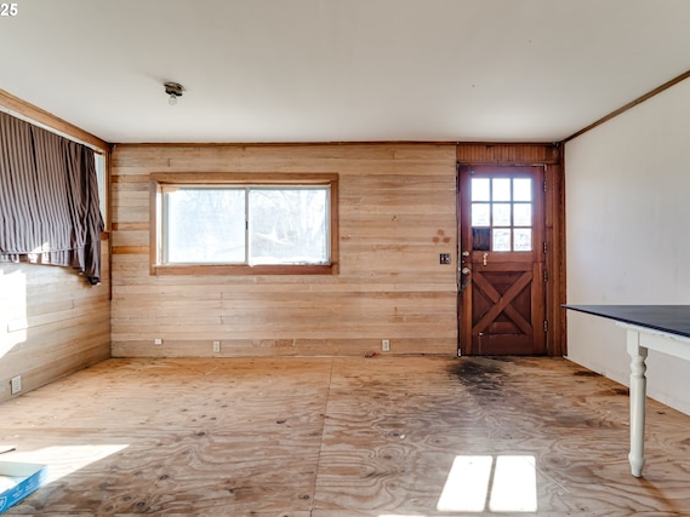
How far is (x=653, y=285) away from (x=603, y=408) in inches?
43.0

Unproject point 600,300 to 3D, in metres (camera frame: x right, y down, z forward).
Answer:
(2.55, 0.42, 3.39)

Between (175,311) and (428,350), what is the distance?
297 centimetres

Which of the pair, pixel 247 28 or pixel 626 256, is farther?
pixel 626 256

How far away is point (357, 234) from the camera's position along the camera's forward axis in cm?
402

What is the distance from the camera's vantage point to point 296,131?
12.1ft

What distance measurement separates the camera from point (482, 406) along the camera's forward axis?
8.75 ft

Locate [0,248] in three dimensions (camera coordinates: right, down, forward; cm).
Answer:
(-271, -8, 276)

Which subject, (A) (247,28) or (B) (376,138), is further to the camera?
(B) (376,138)

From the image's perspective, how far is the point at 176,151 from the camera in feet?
13.3

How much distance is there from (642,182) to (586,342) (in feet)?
5.55

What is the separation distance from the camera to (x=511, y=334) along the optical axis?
4038 millimetres

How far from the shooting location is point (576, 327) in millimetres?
3778

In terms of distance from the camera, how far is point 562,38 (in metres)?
2.08

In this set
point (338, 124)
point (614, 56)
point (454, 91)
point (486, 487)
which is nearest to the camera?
point (486, 487)

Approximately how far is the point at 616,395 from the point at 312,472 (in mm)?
2630

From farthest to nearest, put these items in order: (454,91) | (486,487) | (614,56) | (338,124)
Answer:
1. (338,124)
2. (454,91)
3. (614,56)
4. (486,487)

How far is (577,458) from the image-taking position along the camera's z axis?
196 cm

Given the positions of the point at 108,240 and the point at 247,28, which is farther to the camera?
the point at 108,240

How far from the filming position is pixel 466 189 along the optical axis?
4039mm

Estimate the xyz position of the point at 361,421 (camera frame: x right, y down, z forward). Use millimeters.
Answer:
(121, 1152, 2428)

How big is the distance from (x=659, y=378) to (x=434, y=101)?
114 inches

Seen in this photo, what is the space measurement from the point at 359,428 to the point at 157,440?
4.28 feet
